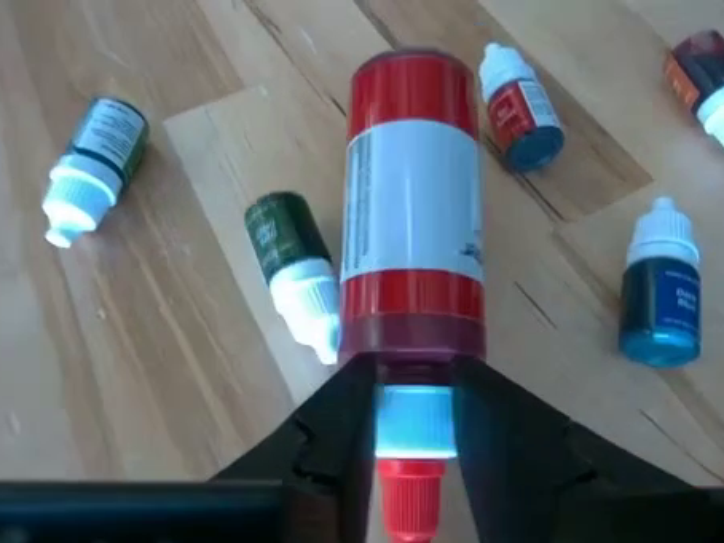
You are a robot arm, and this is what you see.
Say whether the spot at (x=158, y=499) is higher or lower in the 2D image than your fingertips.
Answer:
lower
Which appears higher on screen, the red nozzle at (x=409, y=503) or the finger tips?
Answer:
the finger tips
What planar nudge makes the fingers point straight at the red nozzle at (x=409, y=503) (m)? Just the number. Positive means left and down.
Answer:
(+0.003, +0.019)
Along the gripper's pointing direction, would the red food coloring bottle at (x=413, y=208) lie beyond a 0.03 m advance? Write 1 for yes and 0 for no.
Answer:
0
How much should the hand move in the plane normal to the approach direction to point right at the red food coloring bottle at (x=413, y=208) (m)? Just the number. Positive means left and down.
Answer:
(+0.002, -0.035)
